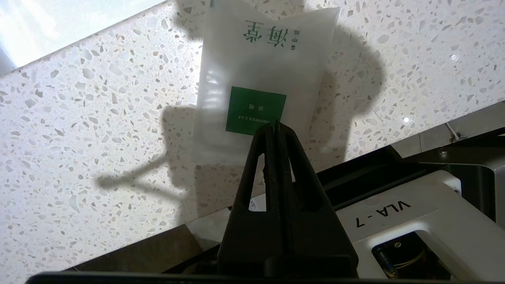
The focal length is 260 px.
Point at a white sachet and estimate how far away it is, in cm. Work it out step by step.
Position in the image: (260, 74)
Edge pixels: (199, 78), (318, 92)
Apparent size = sqrt((318 - 199)^2 + (92 - 78)^2) = 120 px
Real size ≈ 6.4 cm
Distance = focal length * real size / apparent size = 260 * 6.4 / 120 = 13.9 cm
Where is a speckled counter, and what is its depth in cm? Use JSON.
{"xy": [79, 118], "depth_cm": 14.5}
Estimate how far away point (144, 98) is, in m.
0.144
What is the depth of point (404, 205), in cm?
27.8
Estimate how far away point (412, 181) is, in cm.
30.1
